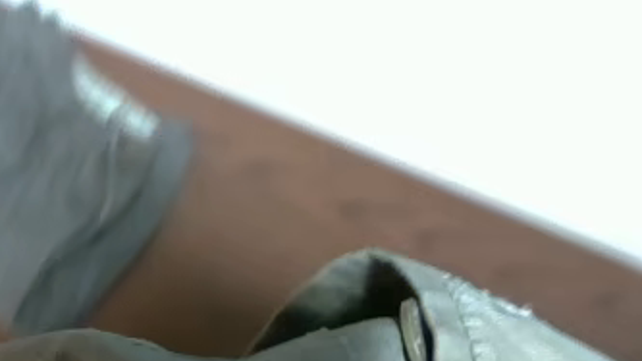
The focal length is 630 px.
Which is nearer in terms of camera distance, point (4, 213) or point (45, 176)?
point (4, 213)

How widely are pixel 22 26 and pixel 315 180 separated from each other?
0.34 m

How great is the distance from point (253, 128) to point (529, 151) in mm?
310

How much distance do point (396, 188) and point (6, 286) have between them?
1.481 feet

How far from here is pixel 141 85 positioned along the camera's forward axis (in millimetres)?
675

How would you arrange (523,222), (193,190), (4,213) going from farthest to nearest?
(523,222) > (193,190) > (4,213)

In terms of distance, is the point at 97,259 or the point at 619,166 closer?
the point at 97,259

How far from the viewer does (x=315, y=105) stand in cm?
73.3

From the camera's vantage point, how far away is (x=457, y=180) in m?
0.79

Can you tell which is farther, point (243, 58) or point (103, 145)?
point (243, 58)

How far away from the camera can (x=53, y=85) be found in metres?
0.56

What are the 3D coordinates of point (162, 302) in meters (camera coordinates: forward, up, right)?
(0.532, -0.106, -0.139)

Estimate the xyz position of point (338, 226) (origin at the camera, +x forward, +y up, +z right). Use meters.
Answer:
(0.675, -0.050, 0.016)

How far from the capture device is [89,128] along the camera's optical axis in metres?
0.57

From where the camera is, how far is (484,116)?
2.364 feet

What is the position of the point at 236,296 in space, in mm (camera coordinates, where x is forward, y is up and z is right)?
(569, -107, -79)

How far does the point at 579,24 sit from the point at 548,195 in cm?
22.9

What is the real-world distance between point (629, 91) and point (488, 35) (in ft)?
0.51

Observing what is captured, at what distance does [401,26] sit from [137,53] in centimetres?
28.9

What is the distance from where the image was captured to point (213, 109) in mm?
699

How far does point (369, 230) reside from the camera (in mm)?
690

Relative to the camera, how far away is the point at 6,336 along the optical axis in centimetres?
45.4

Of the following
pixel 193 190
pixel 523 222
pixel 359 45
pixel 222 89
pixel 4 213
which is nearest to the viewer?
pixel 4 213
